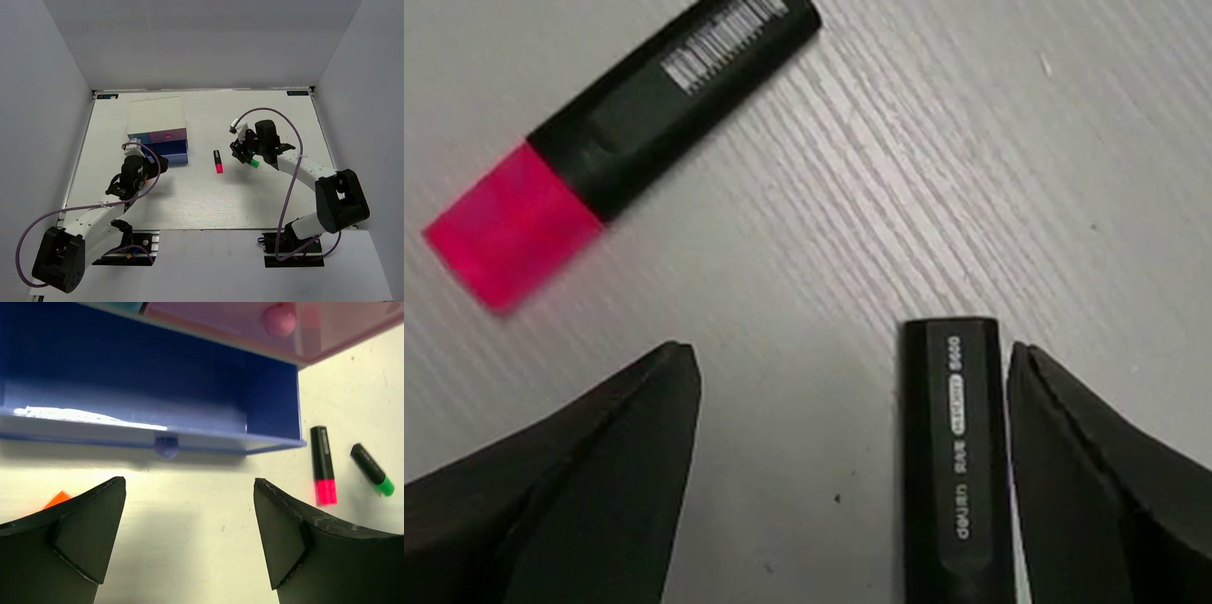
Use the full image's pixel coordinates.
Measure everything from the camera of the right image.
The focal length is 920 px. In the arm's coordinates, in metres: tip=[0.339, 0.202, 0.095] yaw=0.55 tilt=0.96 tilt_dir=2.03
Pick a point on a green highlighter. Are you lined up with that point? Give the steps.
Green highlighter: pixel (957, 556)
Spot straight below the gripper: (820, 351)
Gap right in the picture: about 0.033 m
Gap up in the picture: about -0.048 m
Picture right, in the arm's axes = (cos(yaw), sin(yaw)) = (cos(0.55), sin(0.55)) = (0.853, 0.523)
Picture up, in the arm's axes = (-sin(yaw), cos(yaw)) = (-0.523, 0.853)
Move = gap right * picture right + gap up * picture up = 0.033 * (0.853, 0.523) + (-0.048) * (-0.523, 0.853) = (0.053, -0.024) m
Target = tip + move = (0.339, 0.202) + (0.053, -0.024) = (0.392, 0.178) m
Length of the move = sqrt(0.053^2 + (-0.024)^2) = 0.058 m
Lined up (within 0.02 m)? 0.058 >= 0.02, so no
